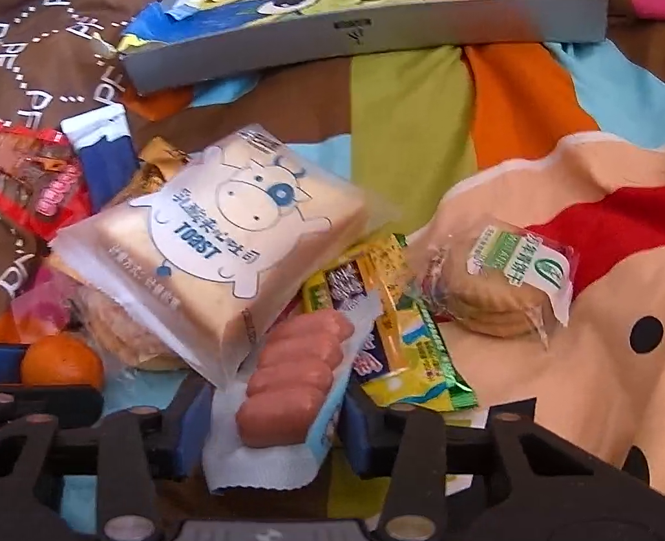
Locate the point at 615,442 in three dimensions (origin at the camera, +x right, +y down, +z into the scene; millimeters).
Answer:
(95, 55, 131)

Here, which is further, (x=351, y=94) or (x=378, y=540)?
(x=351, y=94)

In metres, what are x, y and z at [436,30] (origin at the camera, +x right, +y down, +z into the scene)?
(0.071, -0.152, 0.276)

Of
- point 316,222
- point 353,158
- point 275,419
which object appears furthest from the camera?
point 353,158

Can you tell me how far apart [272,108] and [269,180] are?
9.7 cm

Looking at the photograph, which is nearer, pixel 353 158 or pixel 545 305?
pixel 545 305

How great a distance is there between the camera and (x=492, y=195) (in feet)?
0.759

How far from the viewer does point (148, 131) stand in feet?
1.075

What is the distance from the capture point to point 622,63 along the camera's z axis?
0.264 m

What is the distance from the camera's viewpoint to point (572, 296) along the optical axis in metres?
0.188

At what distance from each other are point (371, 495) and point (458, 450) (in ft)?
0.199

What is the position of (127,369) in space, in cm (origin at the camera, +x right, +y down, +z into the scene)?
(-8.5, 4.2, 18.5)

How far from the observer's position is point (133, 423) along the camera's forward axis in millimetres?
84

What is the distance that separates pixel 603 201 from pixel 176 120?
0.290 m

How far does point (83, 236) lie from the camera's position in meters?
0.185

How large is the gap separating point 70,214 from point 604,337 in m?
0.289

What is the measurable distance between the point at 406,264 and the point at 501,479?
0.494ft

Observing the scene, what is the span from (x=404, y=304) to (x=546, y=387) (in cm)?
6.5

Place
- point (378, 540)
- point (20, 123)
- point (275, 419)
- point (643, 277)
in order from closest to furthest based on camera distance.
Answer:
point (378, 540), point (275, 419), point (643, 277), point (20, 123)

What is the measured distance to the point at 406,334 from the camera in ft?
0.575

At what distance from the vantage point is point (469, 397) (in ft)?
0.508

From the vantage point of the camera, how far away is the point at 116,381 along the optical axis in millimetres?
186

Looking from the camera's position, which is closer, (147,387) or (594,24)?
(147,387)
